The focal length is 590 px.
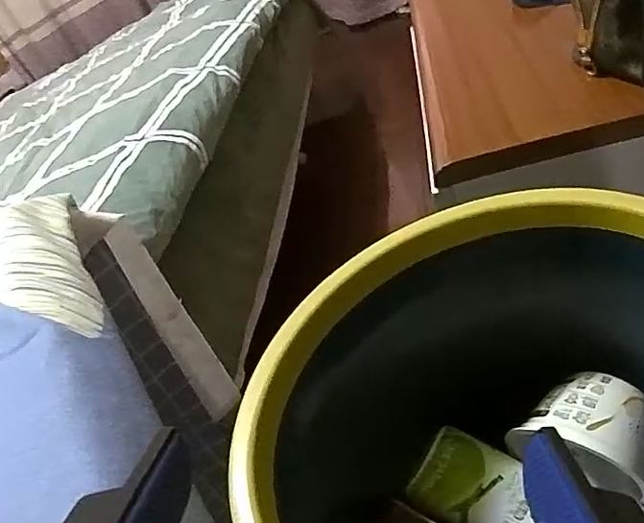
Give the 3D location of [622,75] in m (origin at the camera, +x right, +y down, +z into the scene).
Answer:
(0.310, -0.198, 0.537)

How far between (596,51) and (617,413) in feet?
1.41

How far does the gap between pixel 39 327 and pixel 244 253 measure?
0.83m

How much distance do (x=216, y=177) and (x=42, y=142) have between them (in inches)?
25.00

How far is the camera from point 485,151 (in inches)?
21.85

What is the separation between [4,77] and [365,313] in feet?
11.79

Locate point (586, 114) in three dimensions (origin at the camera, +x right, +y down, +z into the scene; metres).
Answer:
(0.260, -0.149, 0.531)

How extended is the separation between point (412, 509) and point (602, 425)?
11.5 centimetres

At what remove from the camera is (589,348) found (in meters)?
0.30

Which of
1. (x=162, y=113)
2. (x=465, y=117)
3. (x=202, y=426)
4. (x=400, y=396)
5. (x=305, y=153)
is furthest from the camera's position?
(x=305, y=153)

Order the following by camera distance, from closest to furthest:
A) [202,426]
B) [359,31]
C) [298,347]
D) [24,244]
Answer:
[298,347], [24,244], [202,426], [359,31]

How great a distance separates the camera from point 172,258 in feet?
2.89

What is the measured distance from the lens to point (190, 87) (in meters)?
1.12

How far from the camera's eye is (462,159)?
56.0 cm

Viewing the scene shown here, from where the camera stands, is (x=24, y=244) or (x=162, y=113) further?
(x=162, y=113)

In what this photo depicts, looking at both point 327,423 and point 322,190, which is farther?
point 322,190

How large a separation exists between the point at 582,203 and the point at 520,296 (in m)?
0.06

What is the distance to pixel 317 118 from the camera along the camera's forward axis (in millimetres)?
2369

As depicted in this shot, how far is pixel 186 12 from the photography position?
5.806 ft

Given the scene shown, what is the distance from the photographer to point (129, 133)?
104.7 cm

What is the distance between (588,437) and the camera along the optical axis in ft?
0.89

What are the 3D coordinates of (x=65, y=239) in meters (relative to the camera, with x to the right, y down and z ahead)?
(-0.174, -0.016, 0.375)

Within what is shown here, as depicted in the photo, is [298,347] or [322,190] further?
[322,190]
